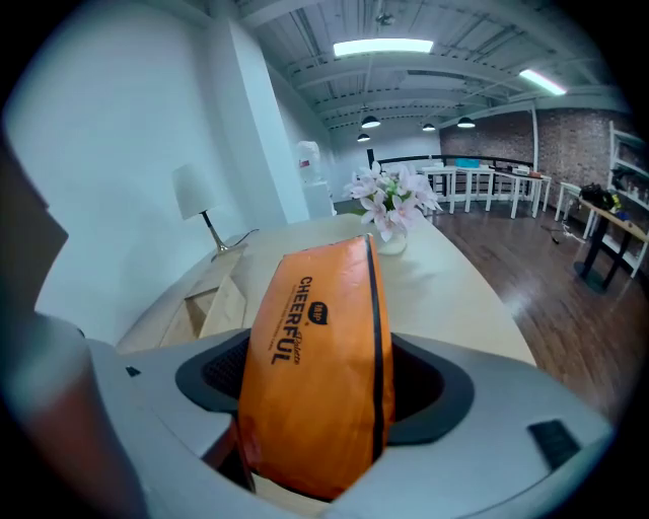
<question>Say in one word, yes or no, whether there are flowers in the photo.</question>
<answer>Yes</answer>
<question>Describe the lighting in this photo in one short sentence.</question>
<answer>The room is brightly lit, with glowing light fixtures on the ceiling.</answer>
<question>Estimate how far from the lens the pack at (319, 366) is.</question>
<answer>67 millimetres.</answer>
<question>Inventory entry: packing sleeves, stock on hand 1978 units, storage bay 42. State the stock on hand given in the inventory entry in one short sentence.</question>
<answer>The stock on hand is 1978 units.</answer>
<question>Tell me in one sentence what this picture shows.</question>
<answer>A wide-angle view shows a gripper at an orange package on a light-coloured table, with a lamp and a vase of pink flowers nearby and a large room with white tables and a brick wall behind.</answer>
